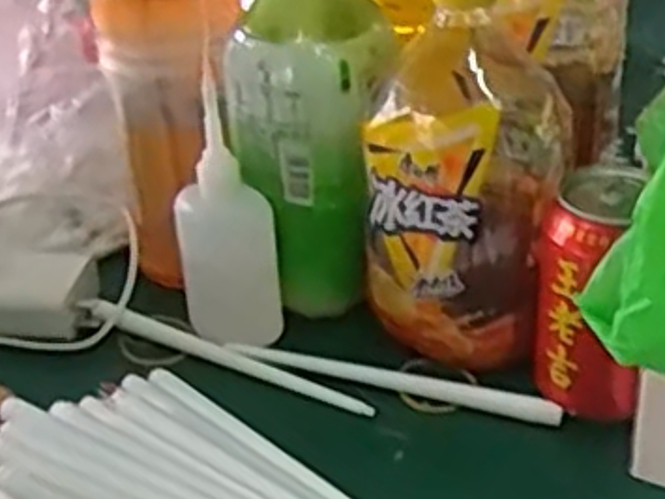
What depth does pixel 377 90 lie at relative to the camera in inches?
22.57

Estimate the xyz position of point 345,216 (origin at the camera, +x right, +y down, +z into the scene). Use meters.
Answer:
(0.007, -0.018, 0.615)

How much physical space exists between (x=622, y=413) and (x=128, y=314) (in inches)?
10.88

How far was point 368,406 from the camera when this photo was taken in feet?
1.889

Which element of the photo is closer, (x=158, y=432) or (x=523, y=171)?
(x=158, y=432)

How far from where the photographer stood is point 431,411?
574mm

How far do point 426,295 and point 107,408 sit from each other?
0.554 ft

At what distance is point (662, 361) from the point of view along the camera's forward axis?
1.529 ft

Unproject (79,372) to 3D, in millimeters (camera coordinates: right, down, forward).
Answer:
(-142, 69, 641)

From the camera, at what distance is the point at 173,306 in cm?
66.4

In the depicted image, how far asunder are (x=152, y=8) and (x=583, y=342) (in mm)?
281

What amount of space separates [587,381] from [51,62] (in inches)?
17.27

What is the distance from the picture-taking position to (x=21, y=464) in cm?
49.7

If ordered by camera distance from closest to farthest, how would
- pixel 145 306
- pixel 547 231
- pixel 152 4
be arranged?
pixel 547 231 < pixel 152 4 < pixel 145 306

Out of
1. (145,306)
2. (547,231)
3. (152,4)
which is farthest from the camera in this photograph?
(145,306)

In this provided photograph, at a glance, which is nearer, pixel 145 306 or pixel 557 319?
pixel 557 319

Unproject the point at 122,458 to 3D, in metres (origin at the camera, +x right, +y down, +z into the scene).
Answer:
(-0.096, 0.096, 0.523)

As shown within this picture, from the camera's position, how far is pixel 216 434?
552 mm

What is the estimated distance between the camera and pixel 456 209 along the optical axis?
0.532m

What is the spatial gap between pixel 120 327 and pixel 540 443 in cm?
24.2

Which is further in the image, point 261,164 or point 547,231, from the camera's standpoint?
point 261,164

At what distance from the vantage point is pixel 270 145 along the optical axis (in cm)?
58.6

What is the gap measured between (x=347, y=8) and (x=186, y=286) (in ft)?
0.584
